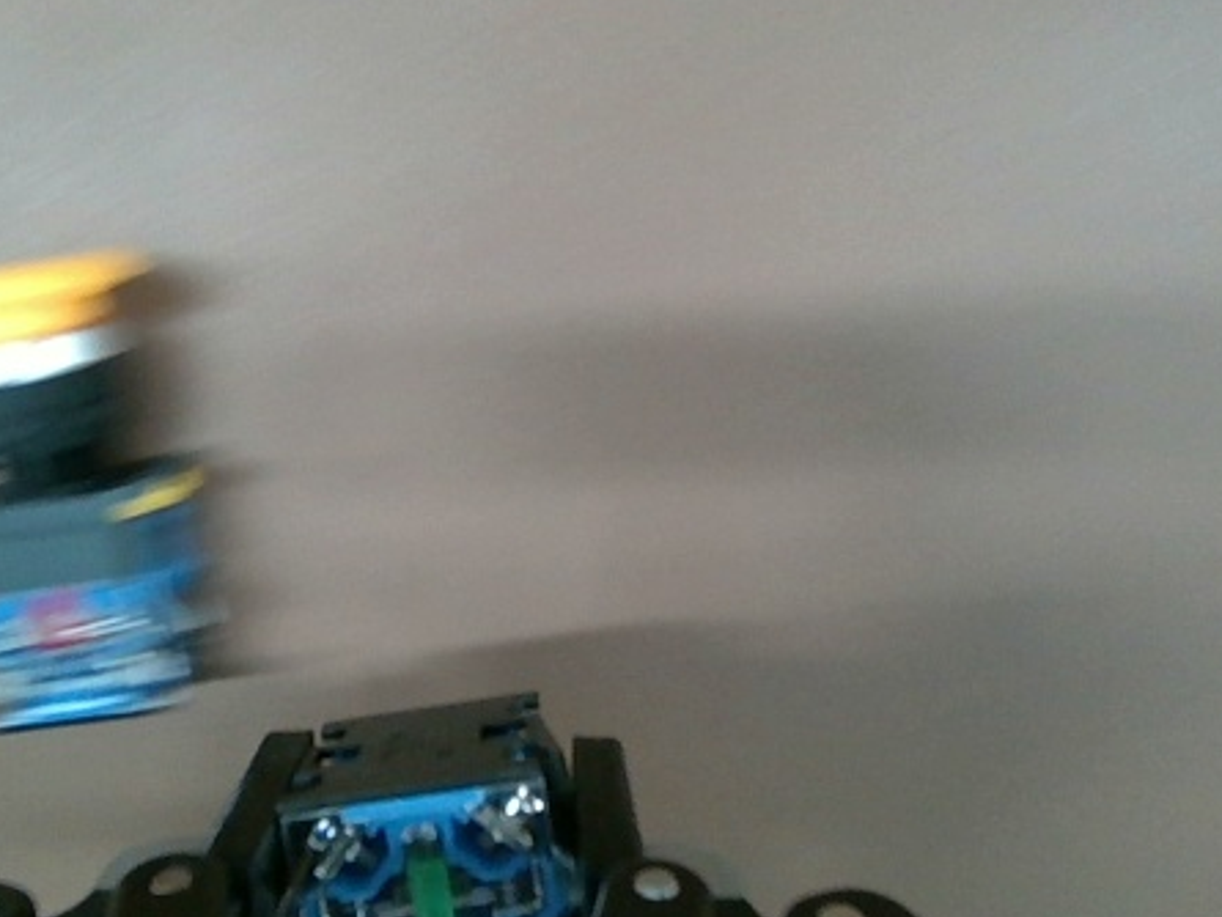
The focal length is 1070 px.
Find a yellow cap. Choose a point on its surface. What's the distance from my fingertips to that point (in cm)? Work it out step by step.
Where the fingertips would meet: at (447, 797), depth ~ 16.4 cm
Yellow cap: at (6, 303), depth ~ 17.1 cm
Ahead = object depth - fingertip depth = 17.1 - 16.4 = 0.7 cm
Right of the fingertips ~ -7.2 cm
Down from the fingertips ~ -7.7 cm
Total distance = sqrt(ahead**2 + right**2 + down**2) = sqrt(0.7**2 + (-7.2)**2 + (-7.7)**2) = 10.6 cm
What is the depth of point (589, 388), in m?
0.200
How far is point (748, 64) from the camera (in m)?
0.193
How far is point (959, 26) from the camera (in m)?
0.192
